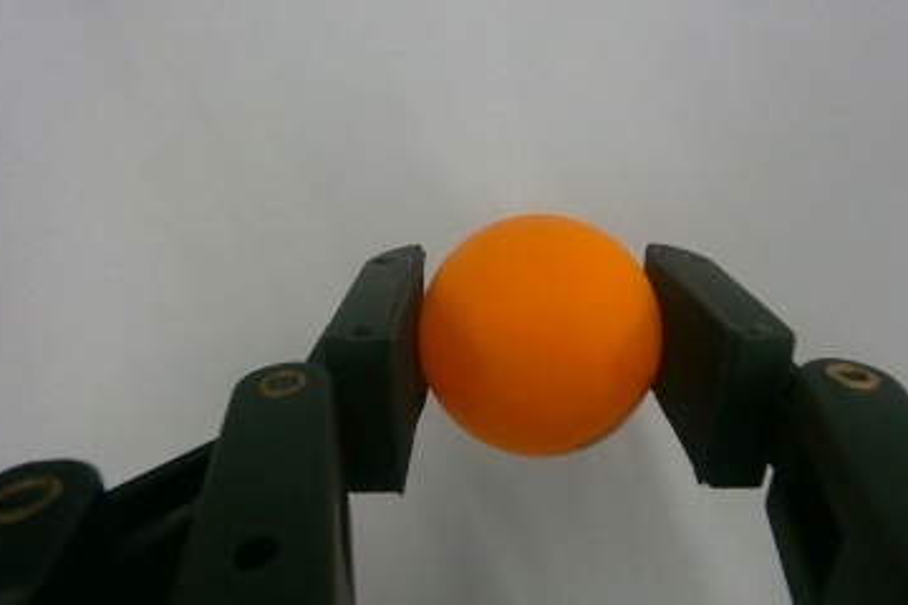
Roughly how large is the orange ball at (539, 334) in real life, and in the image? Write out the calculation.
Actual size ≈ 4.1 cm
Endpoints: (455, 250), (624, 420)
Apparent size = √((624 − 455)² + (420 − 250)²) = 240 px
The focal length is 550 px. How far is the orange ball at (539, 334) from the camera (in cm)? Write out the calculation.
Distance = focal length × actual size / apparent size = 550 × 4.1 / 240 = 9.4 cm
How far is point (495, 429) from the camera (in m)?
0.091
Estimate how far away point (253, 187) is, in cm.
16.9
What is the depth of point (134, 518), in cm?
6.4
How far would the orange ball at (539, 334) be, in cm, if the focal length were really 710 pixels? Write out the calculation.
Distance = focal length × actual size / apparent size = 710 × 4.1 / 240 = 12.1 cm
